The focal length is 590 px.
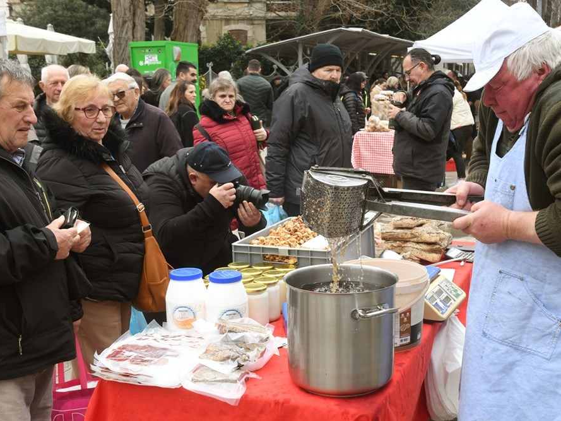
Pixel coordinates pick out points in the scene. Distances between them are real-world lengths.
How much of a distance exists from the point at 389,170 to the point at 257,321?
20.8 feet

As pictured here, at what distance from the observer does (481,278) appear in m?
2.01

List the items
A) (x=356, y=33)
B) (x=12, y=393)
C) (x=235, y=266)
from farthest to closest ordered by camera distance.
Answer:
(x=356, y=33)
(x=235, y=266)
(x=12, y=393)

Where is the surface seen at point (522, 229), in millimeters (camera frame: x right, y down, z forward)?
(713, 56, 1727)

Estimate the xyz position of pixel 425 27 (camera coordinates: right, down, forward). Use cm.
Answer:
(624, -787, 2533)

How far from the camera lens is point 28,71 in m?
2.50

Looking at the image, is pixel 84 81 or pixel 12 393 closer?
pixel 12 393

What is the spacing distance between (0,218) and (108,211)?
2.28 feet

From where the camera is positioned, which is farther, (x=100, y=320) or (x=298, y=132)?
(x=298, y=132)

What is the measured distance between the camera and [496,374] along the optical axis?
1.92 meters

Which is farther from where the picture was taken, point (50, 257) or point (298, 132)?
point (298, 132)

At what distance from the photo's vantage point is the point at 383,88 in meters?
12.9

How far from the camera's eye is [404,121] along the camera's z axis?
5295 mm

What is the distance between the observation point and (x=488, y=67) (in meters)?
1.78

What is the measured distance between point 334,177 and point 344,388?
62 centimetres

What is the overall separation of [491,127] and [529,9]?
0.53 m

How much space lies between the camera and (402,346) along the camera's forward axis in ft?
6.85

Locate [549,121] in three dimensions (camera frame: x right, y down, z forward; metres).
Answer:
(0.74, -0.25, 1.62)

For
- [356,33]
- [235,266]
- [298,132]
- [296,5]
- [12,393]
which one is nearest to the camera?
[12,393]

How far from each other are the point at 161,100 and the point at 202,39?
87.6 ft

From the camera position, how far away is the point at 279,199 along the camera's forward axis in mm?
4685

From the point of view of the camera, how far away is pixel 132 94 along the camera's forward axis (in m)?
5.03

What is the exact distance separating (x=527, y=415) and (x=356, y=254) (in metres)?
1.11
